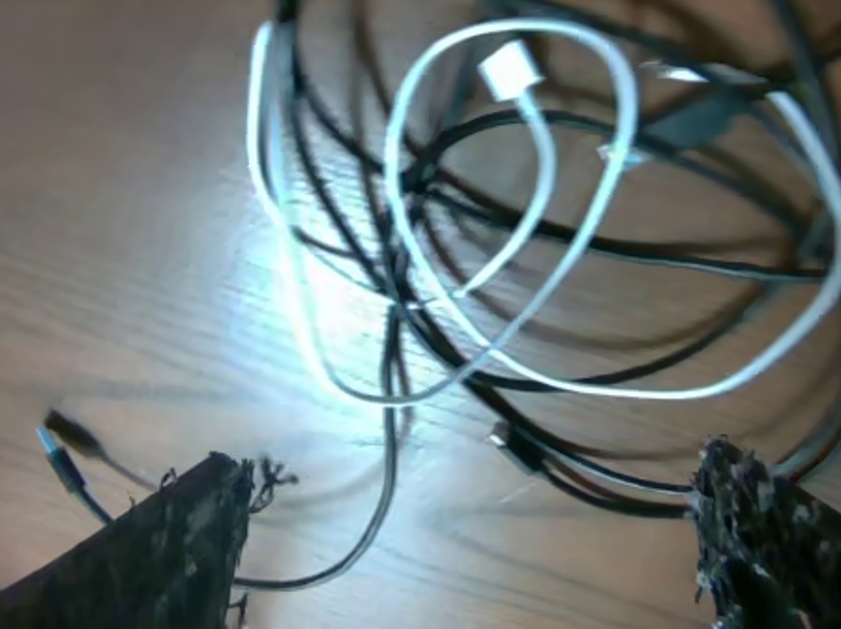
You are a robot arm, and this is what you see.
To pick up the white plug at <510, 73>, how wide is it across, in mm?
Roughly 16 millimetres

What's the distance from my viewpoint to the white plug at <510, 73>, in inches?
Roughly 8 inches

